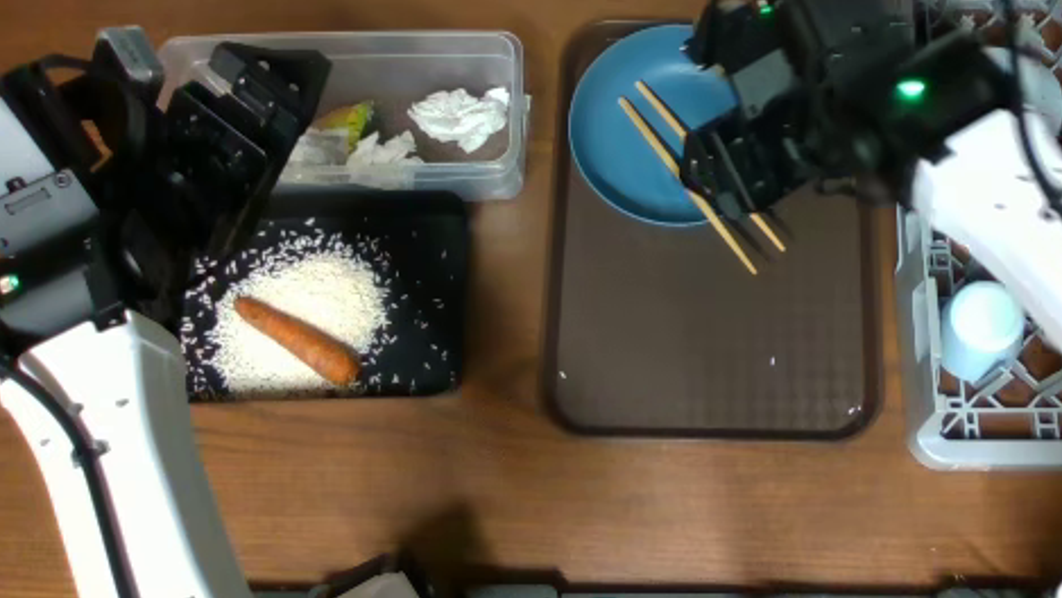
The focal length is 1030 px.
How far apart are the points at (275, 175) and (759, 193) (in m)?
0.301
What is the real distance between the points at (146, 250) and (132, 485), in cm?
12.7
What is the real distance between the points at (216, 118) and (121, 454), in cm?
22.6
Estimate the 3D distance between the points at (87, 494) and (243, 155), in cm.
23.3
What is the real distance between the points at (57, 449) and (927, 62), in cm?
43.9
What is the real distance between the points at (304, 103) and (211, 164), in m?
0.063
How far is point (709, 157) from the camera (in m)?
0.684
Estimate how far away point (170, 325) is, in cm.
50.2
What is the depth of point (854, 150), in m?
0.541
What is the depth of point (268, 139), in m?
0.603
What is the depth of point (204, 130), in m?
0.600
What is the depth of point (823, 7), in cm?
56.9
